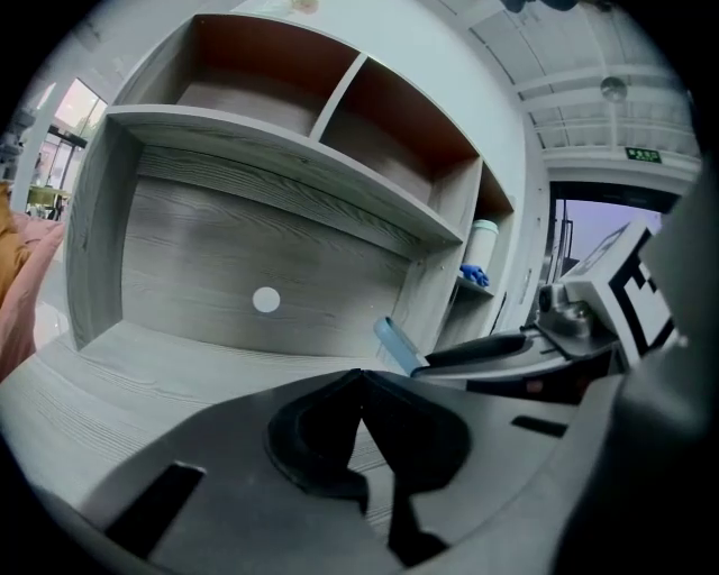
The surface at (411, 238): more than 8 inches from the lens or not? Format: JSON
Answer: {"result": true}
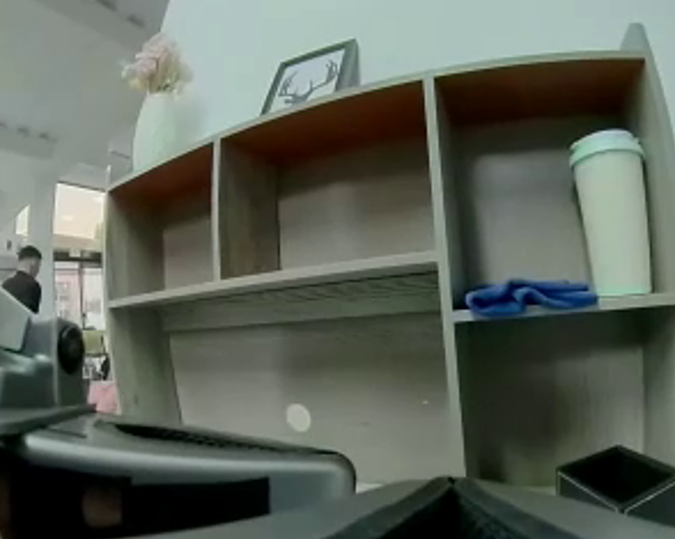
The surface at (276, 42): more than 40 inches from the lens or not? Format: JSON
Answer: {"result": false}
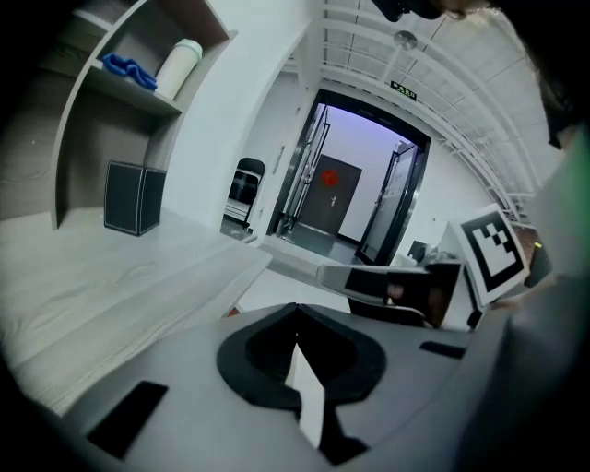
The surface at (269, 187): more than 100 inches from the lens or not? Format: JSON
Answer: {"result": false}
